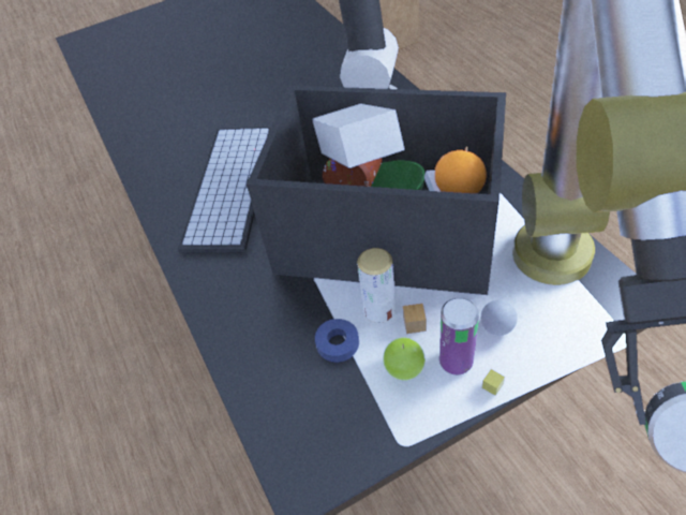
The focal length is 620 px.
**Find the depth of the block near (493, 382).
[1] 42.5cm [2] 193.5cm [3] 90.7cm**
3

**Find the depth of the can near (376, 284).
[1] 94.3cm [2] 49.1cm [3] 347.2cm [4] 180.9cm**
1

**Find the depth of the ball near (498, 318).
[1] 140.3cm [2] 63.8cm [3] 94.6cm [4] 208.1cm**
3

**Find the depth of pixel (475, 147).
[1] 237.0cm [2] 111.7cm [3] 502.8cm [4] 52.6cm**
2

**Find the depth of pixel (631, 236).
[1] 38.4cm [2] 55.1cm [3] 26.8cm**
2

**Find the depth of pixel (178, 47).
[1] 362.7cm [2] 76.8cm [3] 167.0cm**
3

